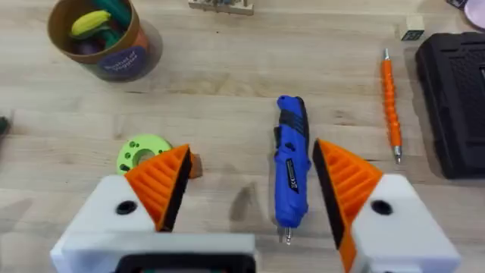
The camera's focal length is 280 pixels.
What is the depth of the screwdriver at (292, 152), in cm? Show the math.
Actual span ≈ 20.0 cm
Edges: (292, 96), (292, 227)
Apparent span = 227 - 96 = 131 px
Depth = focal length · actual span / apparent span = 280 · 20.0 / 131 = 42.7 cm
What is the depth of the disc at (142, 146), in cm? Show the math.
Actual span ≈ 7.9 cm
Edges: (116, 161), (161, 137)
Apparent span = √((161 - 116)² + (161 - 137)²) = 51 px
Depth = focal length · actual span / apparent span = 280 · 7.9 / 51 = 43.4 cm
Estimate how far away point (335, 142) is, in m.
0.459
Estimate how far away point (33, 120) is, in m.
0.488
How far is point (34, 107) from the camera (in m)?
0.496
